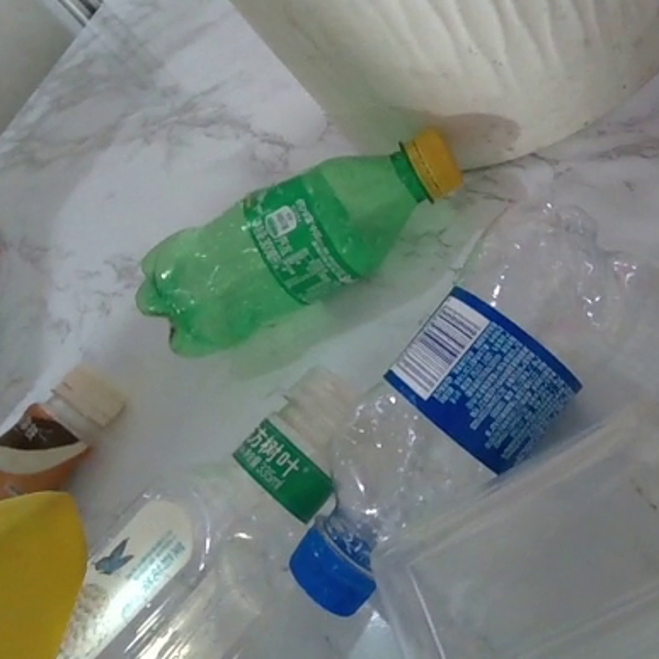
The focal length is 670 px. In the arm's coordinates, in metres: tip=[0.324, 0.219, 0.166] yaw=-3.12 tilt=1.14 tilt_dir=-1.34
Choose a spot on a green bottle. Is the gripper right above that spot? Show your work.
Green bottle: pixel (300, 237)
Going straight down, the gripper lands at: (576, 639)
Error right in the picture ≈ -0.097 m
Error up in the picture ≈ 0.162 m
Picture right, in the arm's axes = (cos(yaw), sin(yaw)) = (cos(-3.12), sin(-3.12)) = (-1.000, -0.022)
Picture up, in the arm's axes = (-sin(yaw), cos(yaw)) = (0.022, -1.000)
Move = error right × picture right + error up × picture up = -0.097 × (-1.000, -0.022) + 0.162 × (0.022, -1.000) = (0.101, -0.160) m
New position = tip + move = (0.324, 0.219) + (0.101, -0.160) = (0.425, 0.059) m
Length of the move = √(0.101² + (-0.160)²) = 0.189 m
Lined up (within 0.02 m)? 0.189 ≥ 0.02, so no
